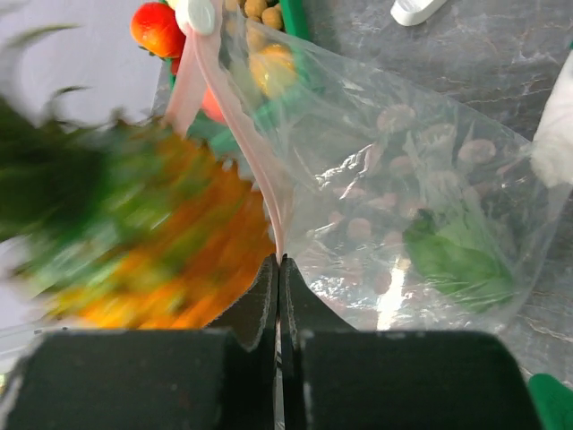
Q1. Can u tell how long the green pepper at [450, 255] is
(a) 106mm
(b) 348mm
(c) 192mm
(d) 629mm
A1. a

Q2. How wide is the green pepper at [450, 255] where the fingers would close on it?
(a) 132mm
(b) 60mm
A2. b

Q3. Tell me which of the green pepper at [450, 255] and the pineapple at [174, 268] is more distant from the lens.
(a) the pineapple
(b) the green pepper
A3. b

